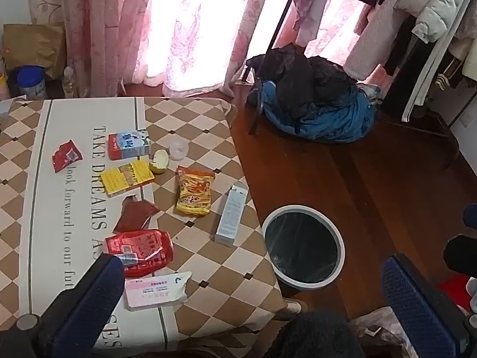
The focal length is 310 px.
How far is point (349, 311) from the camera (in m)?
1.01
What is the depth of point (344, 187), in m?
1.41
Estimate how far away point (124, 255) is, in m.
0.45
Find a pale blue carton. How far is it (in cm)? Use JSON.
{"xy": [232, 213], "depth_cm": 58.7}
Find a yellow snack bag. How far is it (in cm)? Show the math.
Location: (192, 192)
Edge pixels: (177, 190), (210, 194)
Apparent size = √((210 − 177)² + (194 − 190)²) = 33 px
Physical size ≈ 6.7 cm
Depth = focal length × physical size / apparent size = 310 × 6.7 / 33 = 62.9 cm
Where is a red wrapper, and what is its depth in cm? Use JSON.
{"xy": [68, 155], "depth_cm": 56.0}
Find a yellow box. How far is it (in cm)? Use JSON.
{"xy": [126, 179], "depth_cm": 59.0}
